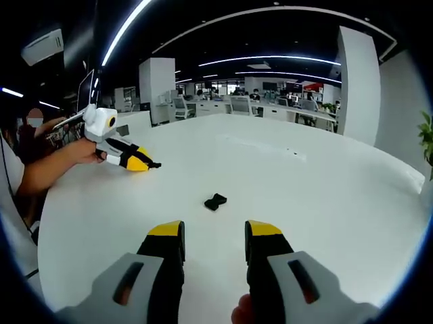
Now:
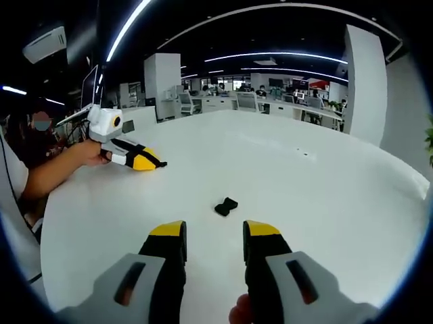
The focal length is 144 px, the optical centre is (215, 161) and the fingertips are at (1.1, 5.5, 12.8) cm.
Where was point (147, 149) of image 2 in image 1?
[141, 149]
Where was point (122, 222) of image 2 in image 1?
[116, 221]
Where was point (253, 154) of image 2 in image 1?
[245, 155]
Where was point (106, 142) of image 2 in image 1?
[101, 142]
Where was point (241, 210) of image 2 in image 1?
[230, 206]
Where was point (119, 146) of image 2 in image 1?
[113, 146]
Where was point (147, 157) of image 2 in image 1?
[140, 158]
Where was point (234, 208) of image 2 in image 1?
[222, 203]
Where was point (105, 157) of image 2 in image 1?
[100, 157]
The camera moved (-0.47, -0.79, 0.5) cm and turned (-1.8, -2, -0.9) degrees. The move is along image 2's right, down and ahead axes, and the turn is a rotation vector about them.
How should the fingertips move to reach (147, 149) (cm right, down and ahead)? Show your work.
Match in image 1: (141, 149)
Lens distortion: small
Without the rotation = (141, 149) rotated by (1.8, 2, 0.9) degrees = (147, 144)
Parallax in y = 144 − 149 = -5 px, too small to triangulate
Estimated depth ≈ 29.3 cm
Right of the camera ≈ -15.0 cm
Down from the camera ≈ -2.8 cm
Offset = (right, down, depth) − fingertips = (-15.0, -2.8, 29.3) − (1.1, 5.5, 12.8) = (-16.1, -8.3, 16.5) cm
If I closed now, would that point be between the fingertips? no
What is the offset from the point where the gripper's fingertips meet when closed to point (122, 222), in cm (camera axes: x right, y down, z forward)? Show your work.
Match in image 1: (116, 221)
Lens distortion: too large to triangulate
Estimated depth ≈ 15.9 cm
Right of the camera ≈ -13.3 cm
Down from the camera ≈ 8.6 cm
Offset = (right, down, depth) − fingertips = (-13.3, 8.6, 15.9) − (1.1, 5.5, 12.8) = (-14.4, 3.1, 3.1) cm
If I closed now, would that point be between the fingertips? no
